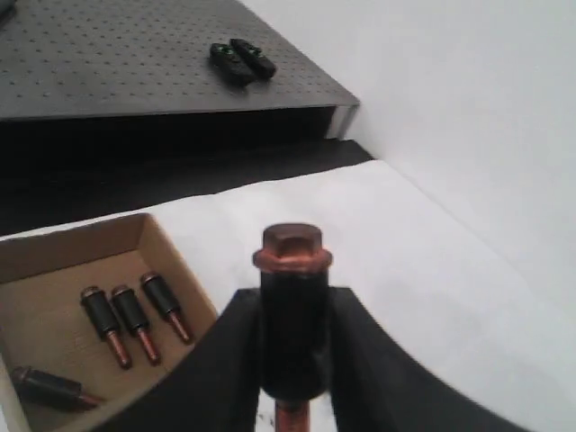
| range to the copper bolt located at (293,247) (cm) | 11 |
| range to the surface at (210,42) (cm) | 65 |
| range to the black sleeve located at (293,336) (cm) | 11 |
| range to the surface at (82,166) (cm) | 46 |
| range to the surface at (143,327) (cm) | 35 |
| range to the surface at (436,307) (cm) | 51 |
